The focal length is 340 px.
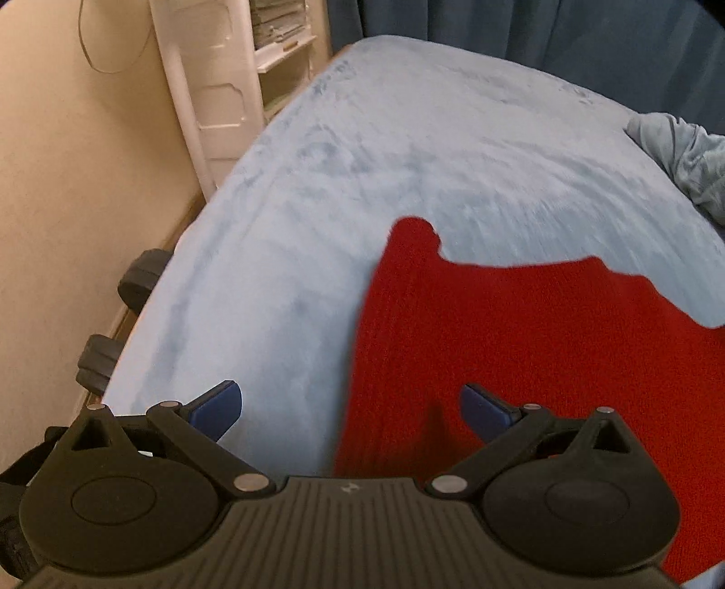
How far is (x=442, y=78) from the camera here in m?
0.62

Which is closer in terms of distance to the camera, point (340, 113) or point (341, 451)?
point (341, 451)

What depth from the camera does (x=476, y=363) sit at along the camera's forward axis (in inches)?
8.84

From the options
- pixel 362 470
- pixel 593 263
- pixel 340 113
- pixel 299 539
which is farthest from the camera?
pixel 340 113

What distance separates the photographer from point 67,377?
0.52 meters

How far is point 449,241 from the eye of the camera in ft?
1.02

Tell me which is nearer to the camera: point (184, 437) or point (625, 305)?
point (184, 437)

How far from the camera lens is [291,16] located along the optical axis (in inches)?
28.99

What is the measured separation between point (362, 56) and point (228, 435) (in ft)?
2.87

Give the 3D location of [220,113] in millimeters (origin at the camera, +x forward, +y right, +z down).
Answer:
(716, -333, -478)

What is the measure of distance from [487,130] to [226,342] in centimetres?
49.9

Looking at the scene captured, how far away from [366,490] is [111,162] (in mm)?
805

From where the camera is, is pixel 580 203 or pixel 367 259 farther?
pixel 580 203

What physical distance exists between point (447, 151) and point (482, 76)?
1.566 feet

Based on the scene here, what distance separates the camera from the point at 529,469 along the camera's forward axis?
61mm

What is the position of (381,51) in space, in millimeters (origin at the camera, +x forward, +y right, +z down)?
(727, 77, -677)

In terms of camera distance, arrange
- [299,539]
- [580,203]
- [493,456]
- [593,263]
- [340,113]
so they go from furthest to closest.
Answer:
[340,113], [580,203], [593,263], [493,456], [299,539]

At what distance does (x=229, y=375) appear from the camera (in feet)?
0.75

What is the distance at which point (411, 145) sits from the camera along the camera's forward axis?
0.42m

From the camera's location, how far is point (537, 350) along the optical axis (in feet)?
0.74

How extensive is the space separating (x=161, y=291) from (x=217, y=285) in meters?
0.06

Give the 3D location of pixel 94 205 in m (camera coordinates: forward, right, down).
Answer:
(0.544, -0.546, -0.208)
